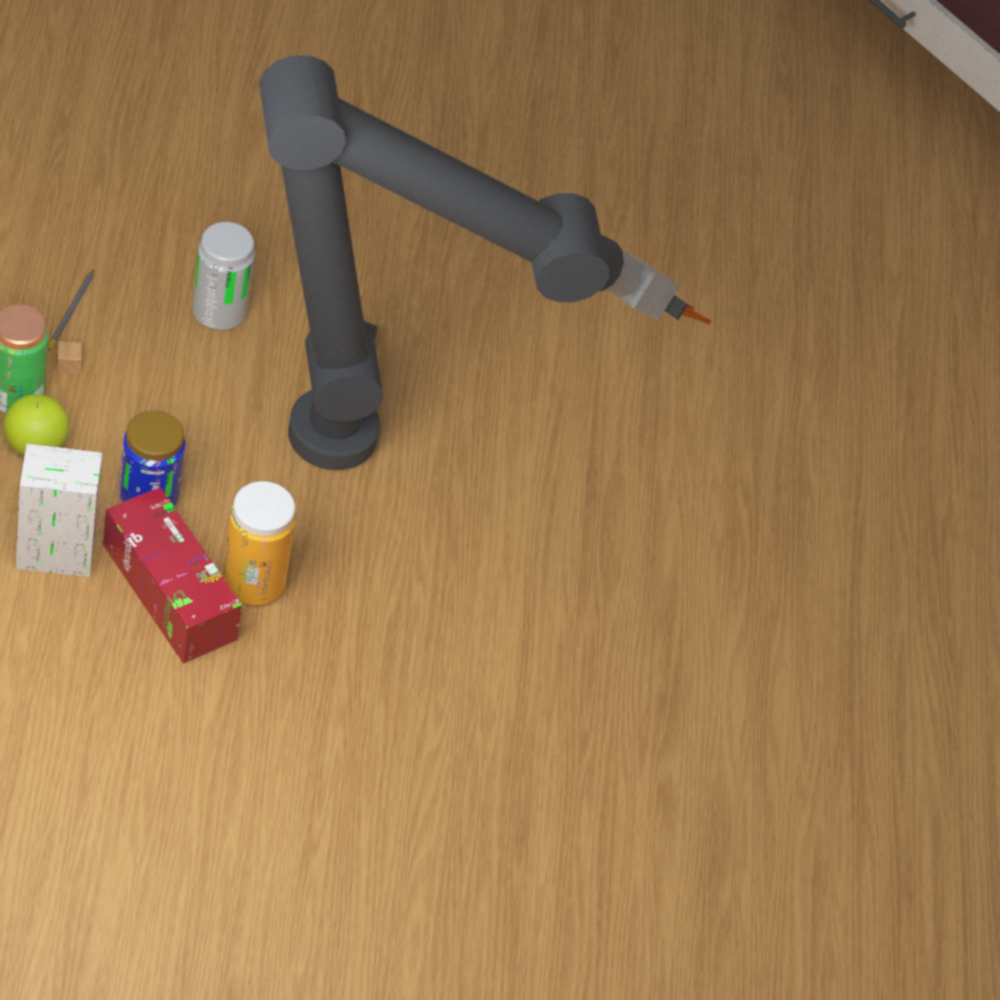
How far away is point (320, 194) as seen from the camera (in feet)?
11.49

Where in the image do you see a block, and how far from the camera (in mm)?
(69,357), 3879 mm

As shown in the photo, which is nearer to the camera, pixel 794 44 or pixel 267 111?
pixel 267 111

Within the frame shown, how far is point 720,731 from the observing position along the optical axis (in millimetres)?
3715

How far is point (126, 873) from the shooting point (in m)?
3.48

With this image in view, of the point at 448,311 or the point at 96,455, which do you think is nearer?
the point at 96,455

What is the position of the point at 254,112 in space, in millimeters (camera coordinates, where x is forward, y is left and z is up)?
(4219, 326, 514)

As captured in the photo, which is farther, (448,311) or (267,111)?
(448,311)

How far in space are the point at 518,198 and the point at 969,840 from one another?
35.69 inches

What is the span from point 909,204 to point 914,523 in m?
0.55

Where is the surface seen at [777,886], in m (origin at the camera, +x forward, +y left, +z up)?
(3.595, -0.314, -0.437)

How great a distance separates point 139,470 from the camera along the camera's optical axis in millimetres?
3713

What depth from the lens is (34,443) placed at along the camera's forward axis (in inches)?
148.24

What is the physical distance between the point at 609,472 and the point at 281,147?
2.373ft

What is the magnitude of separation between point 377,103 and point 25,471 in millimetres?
913

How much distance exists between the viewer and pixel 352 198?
4.15 m

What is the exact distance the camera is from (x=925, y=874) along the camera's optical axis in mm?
3635

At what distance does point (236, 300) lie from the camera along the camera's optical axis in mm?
3936
